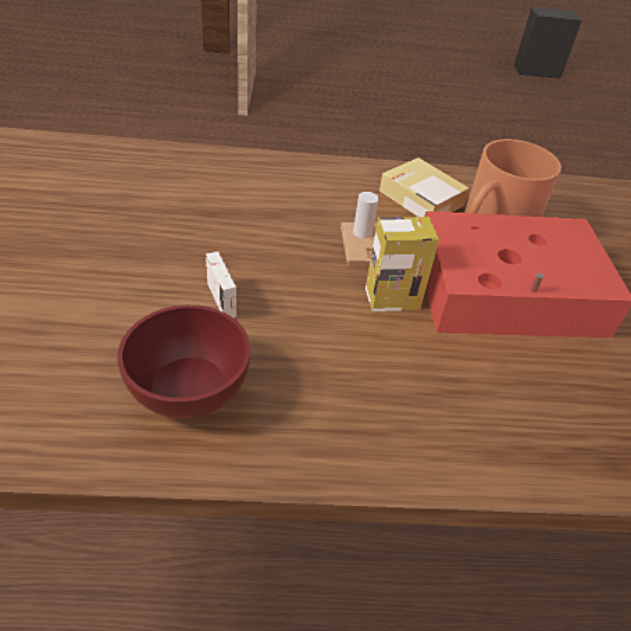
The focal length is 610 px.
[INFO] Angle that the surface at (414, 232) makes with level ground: 2 deg
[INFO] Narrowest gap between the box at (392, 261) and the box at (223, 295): 5 in
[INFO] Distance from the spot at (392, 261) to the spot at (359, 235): 5 in
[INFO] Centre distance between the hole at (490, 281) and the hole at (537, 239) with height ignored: 4 in
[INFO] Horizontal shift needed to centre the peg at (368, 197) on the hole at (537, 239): 7 in
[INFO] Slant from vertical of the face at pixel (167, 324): 11 deg
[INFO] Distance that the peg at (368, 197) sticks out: 2 in
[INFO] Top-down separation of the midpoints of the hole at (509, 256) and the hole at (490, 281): 2 in
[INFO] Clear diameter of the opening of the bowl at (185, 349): 4 in
